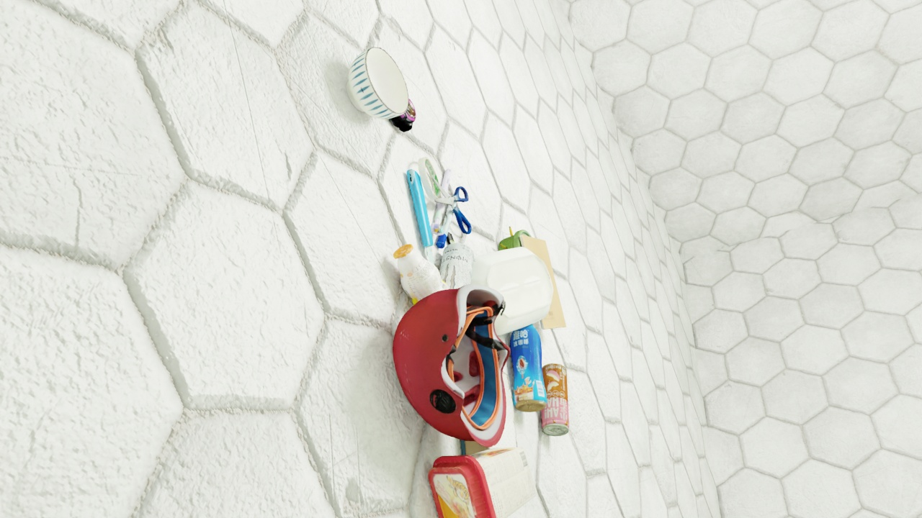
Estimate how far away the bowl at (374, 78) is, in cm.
109.2
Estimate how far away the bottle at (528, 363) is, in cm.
133.2
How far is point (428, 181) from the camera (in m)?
1.21
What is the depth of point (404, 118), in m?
1.17
